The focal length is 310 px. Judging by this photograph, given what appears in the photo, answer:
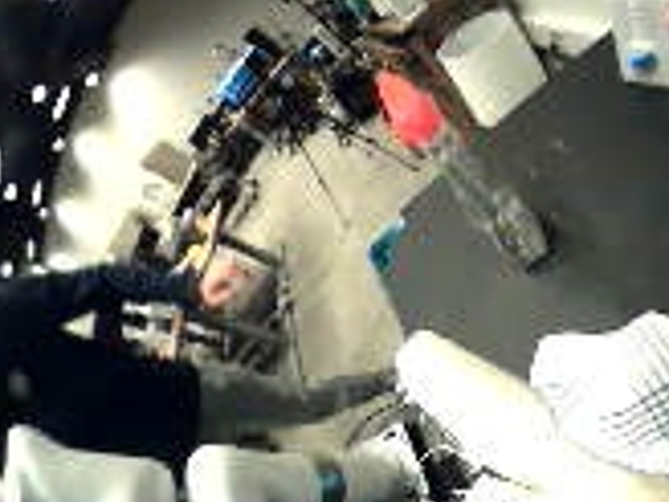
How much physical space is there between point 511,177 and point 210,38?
551.7cm

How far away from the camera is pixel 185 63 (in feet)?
14.61

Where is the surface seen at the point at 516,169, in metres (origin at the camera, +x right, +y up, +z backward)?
(0.276, 0.135, -0.423)

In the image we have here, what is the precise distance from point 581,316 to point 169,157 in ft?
18.85

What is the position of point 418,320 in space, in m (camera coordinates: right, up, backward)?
(0.126, -0.108, -0.460)

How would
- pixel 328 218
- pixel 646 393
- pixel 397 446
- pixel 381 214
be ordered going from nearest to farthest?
pixel 646 393 → pixel 397 446 → pixel 381 214 → pixel 328 218

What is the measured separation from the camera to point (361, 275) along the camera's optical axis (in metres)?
1.89

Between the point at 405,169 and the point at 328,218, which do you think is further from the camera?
the point at 328,218

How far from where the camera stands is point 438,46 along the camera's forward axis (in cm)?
95.0

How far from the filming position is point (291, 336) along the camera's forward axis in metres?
2.16

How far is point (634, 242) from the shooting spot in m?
0.24

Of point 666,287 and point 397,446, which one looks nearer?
point 666,287

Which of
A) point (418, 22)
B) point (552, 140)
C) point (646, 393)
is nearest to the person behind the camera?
point (646, 393)

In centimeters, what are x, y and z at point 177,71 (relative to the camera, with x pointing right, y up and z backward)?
(-266.9, 281.6, -450.5)

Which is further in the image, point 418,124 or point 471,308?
point 471,308

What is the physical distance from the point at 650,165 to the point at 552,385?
31.3cm

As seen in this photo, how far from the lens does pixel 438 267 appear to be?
47.0 cm

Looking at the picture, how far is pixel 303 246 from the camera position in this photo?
8.582ft

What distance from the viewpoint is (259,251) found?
103.21 inches

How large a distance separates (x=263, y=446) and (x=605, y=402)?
7.488ft

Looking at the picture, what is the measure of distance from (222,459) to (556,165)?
0.59 m

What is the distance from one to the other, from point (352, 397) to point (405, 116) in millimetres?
944

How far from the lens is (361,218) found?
214.1 cm
